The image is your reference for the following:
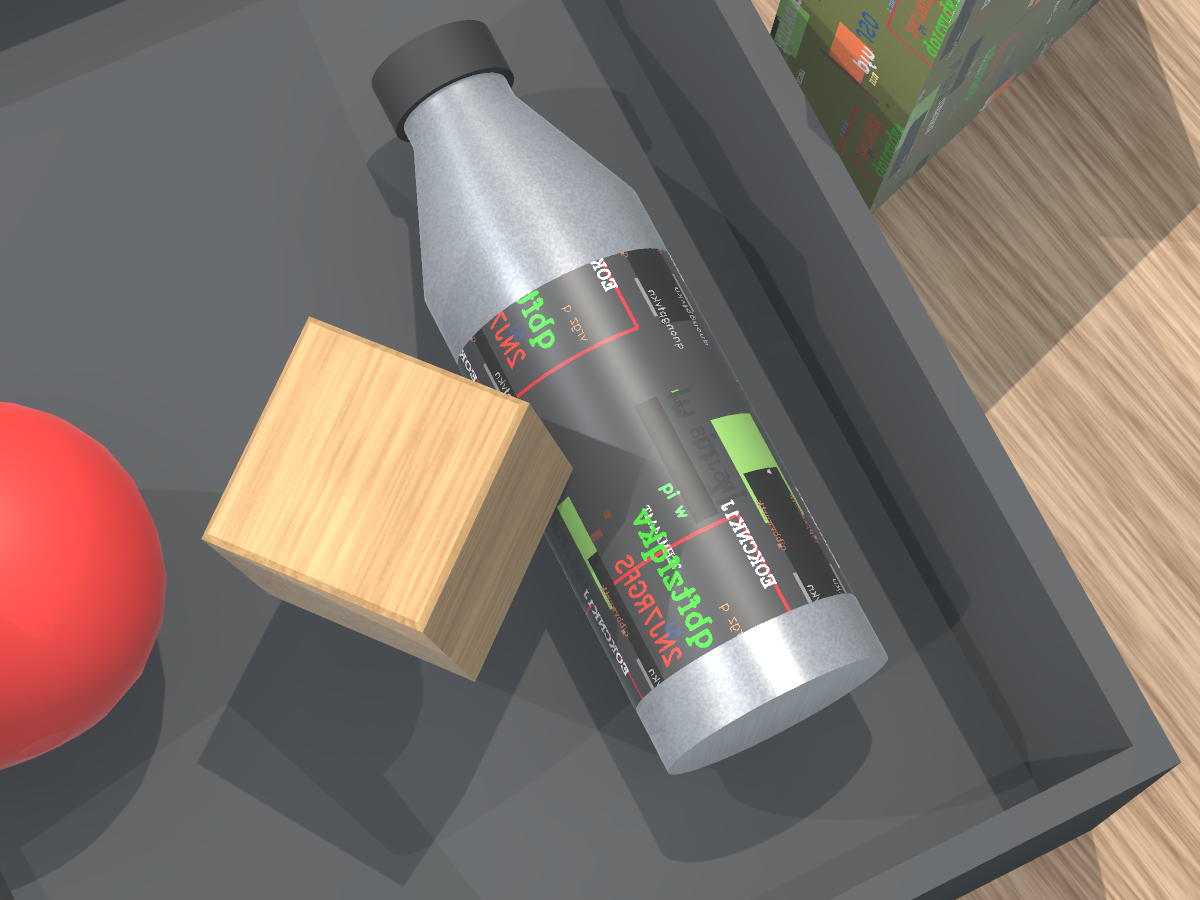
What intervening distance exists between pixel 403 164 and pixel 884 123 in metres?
0.12

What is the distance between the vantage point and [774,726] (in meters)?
0.63

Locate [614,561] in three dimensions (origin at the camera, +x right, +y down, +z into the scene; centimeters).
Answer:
(0.3, 2.4, 61.0)

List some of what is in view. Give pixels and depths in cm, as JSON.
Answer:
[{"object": "cube", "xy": [391, 497], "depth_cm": 56.7}]

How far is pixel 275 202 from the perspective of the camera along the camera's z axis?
26.64 inches

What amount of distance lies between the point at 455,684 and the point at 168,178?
138mm

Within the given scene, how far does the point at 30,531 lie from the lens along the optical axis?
56.9cm

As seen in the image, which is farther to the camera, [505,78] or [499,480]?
[505,78]

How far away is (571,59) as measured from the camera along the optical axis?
694 millimetres

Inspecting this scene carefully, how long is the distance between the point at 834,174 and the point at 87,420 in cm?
18.0

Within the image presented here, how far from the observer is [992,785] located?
2.123 feet

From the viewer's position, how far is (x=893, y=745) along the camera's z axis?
0.65m

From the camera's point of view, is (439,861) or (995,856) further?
(439,861)

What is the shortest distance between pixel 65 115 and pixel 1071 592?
0.26 metres

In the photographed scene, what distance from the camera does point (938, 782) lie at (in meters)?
0.65

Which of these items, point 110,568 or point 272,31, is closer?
point 110,568

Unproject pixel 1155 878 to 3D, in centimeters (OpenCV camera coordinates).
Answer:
(12.4, 9.6, 64.7)

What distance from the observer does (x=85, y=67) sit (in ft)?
2.24
